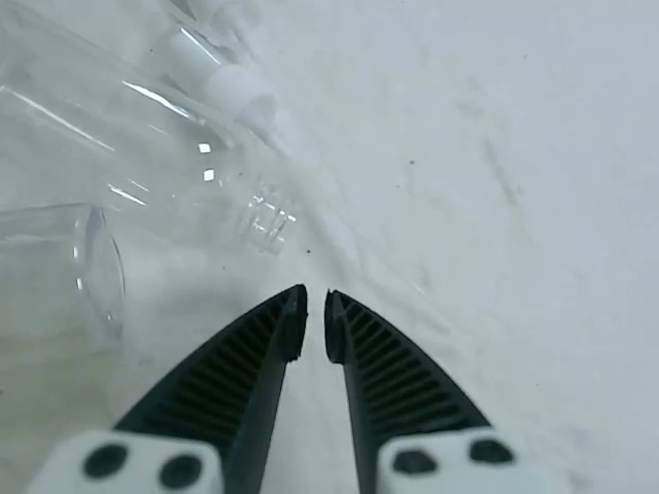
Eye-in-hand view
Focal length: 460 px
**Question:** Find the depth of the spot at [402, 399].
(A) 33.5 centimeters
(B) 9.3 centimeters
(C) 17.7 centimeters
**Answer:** (B)

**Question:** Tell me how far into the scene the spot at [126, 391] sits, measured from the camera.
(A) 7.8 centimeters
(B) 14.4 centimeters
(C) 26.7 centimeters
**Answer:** (B)

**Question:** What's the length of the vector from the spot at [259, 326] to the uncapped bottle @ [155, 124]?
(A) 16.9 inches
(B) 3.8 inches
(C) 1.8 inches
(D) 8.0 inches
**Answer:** (B)

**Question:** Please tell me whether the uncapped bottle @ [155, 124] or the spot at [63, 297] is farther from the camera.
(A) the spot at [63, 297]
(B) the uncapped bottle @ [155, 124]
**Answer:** (B)

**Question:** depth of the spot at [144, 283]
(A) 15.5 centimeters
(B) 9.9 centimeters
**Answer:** (A)

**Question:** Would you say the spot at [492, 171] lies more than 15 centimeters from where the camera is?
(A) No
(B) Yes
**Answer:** (B)

